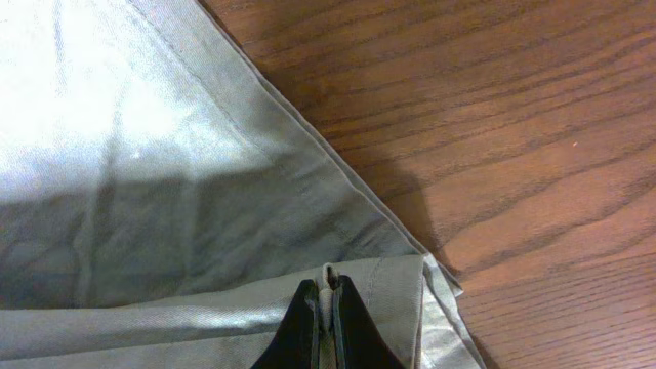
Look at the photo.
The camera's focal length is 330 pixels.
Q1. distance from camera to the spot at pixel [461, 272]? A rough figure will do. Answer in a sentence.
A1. From the viewpoint of this photo, the spot at pixel [461, 272] is 6 inches away.

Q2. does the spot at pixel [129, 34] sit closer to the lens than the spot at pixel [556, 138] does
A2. yes

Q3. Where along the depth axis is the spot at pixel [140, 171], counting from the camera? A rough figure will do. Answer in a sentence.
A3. The photo places the spot at pixel [140, 171] at a depth of 5 inches.

